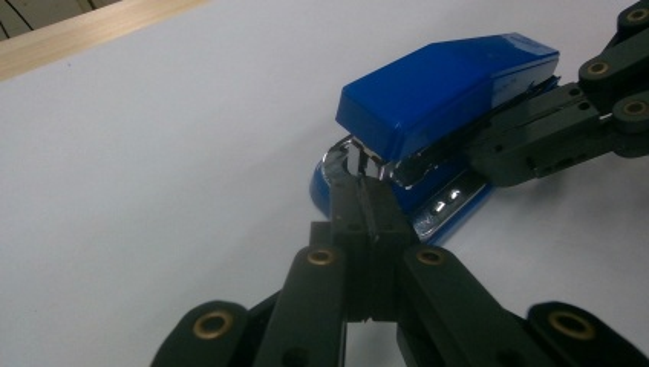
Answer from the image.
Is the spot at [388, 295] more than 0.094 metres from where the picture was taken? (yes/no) No.
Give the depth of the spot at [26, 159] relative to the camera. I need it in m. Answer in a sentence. Relative to the camera, the spot at [26, 159] sits at a depth of 0.156 metres.
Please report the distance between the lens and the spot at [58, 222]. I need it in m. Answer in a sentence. The camera is separated from the spot at [58, 222] by 0.136 metres.
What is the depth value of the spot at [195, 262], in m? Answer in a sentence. The distance between the lens and the spot at [195, 262] is 0.125 metres.
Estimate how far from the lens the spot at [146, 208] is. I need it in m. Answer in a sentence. The scene depth at the spot at [146, 208] is 0.140 metres.
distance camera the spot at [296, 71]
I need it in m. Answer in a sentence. The spot at [296, 71] has a depth from the camera of 0.192 metres.
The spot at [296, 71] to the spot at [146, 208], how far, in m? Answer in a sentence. From the spot at [296, 71] to the spot at [146, 208] it is 0.109 metres.
